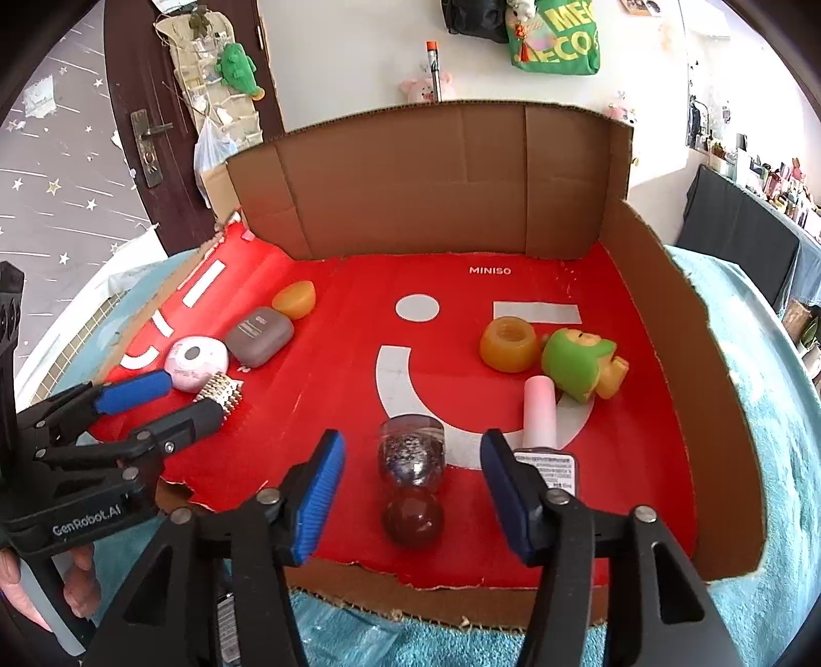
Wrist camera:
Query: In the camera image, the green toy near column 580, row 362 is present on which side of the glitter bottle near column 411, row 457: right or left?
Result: right
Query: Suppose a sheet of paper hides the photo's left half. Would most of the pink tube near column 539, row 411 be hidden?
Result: no
